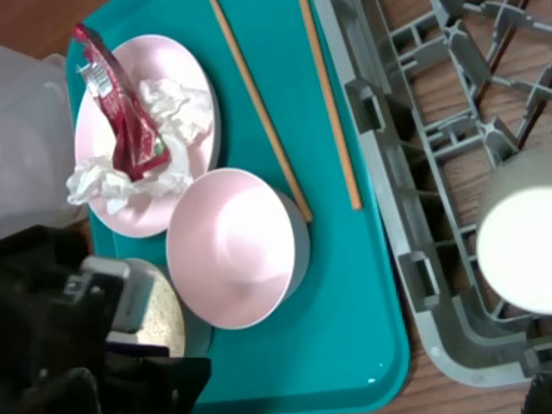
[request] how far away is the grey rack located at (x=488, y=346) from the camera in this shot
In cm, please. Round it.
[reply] About 26 cm
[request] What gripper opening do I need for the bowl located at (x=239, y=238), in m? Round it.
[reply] About 0.12 m
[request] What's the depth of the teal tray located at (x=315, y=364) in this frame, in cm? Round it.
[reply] About 38 cm
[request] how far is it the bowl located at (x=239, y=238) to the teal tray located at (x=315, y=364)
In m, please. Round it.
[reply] About 0.12 m
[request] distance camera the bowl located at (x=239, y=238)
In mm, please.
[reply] About 405 mm
